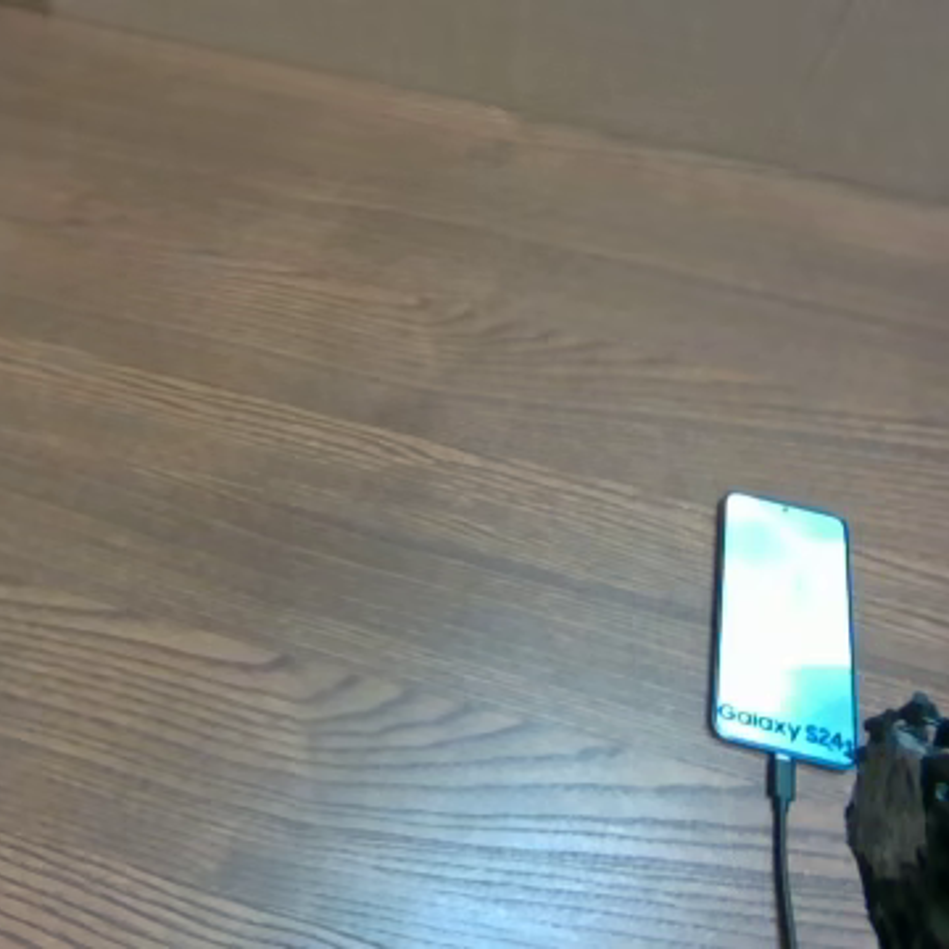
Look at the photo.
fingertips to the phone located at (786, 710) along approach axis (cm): 28.3
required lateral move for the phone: right
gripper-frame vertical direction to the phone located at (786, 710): down
